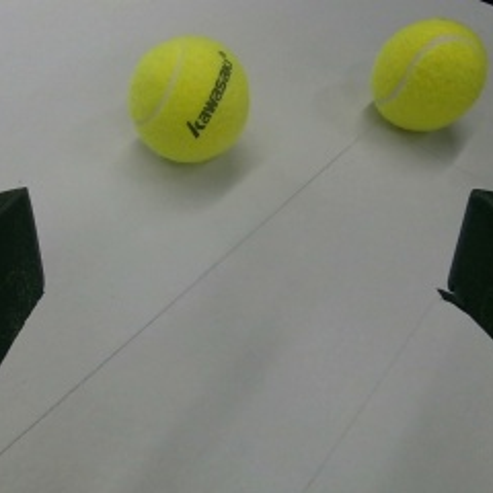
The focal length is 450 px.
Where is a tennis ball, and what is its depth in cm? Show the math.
Position in the image: (190, 85)
Opposite edges: (187, 38), (187, 161)
Span in the image = 161 - 38 = 123 px
Physical span: about 6.1 cm
Depth = focal length * physical span / span in the image = 450 * 6.1 / 123 = 22.3 cm
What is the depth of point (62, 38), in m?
0.328
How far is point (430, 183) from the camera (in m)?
0.272
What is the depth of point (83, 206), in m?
0.236
